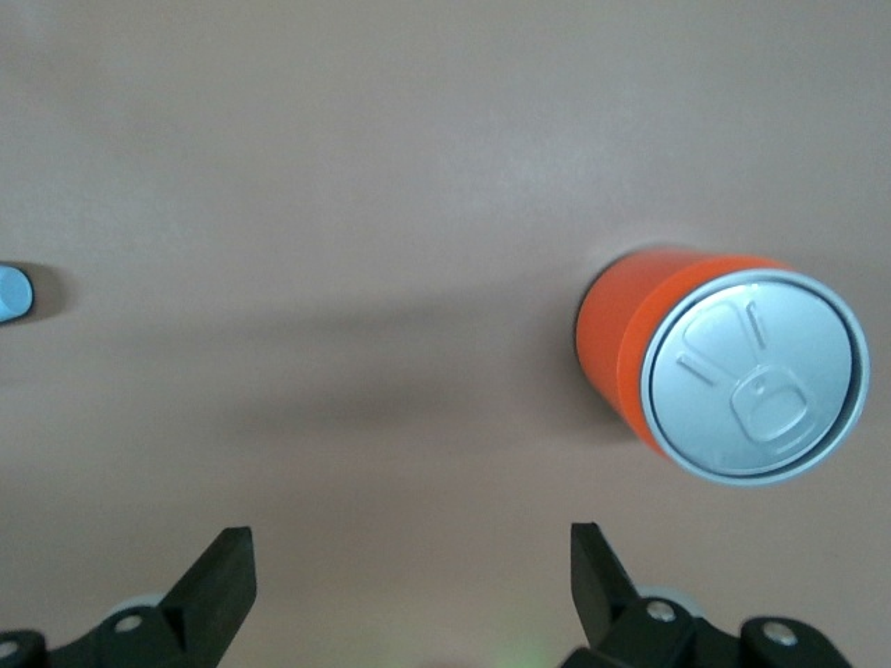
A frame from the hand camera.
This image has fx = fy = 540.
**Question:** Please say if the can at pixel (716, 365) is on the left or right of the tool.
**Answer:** right

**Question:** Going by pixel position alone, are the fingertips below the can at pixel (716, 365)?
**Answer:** yes

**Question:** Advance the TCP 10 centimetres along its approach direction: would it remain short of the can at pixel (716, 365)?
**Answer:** yes

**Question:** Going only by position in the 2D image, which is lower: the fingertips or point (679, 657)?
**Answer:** point (679, 657)

